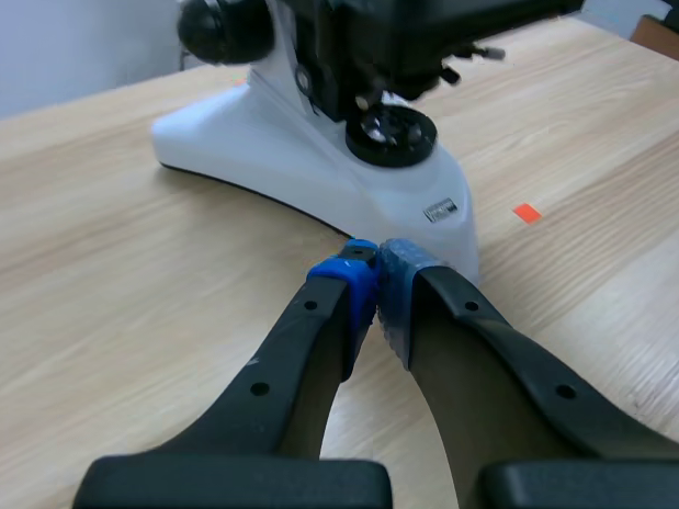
- Say the depth of the point at column 155, row 371. Use centimetres. Tell me briefly.
- It's 27.0 centimeters away.
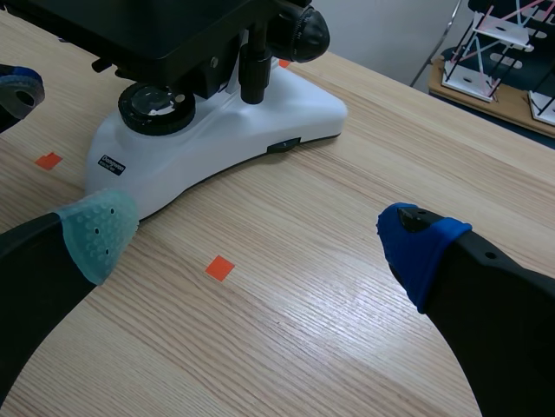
- Say the depth of the point at column 282, row 231. Use centimetres. Tell me briefly.
- It's 33.9 centimeters away.
